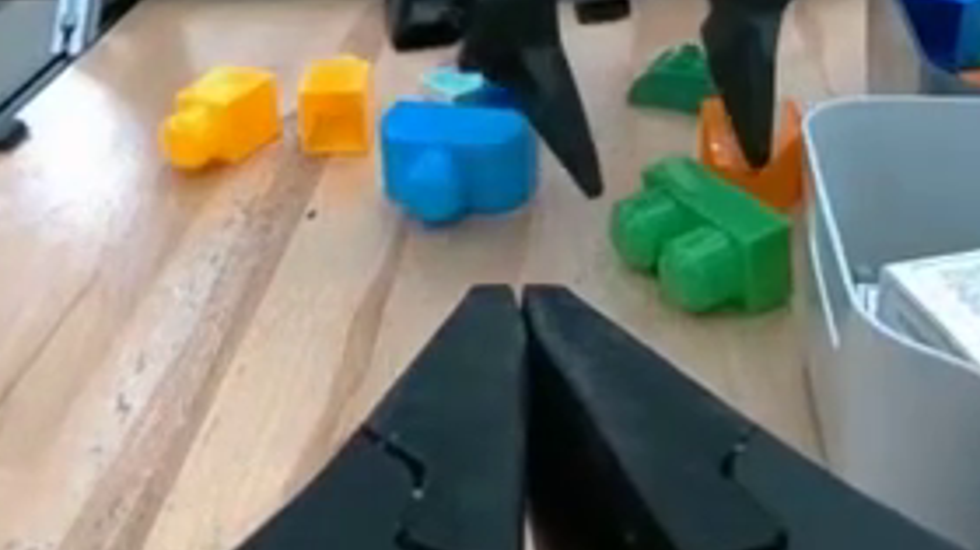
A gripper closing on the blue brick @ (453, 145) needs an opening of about 6.4 centimetres.
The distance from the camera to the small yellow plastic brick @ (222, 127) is 52.6 centimetres.
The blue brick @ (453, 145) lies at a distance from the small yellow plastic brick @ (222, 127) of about 12.1 centimetres.
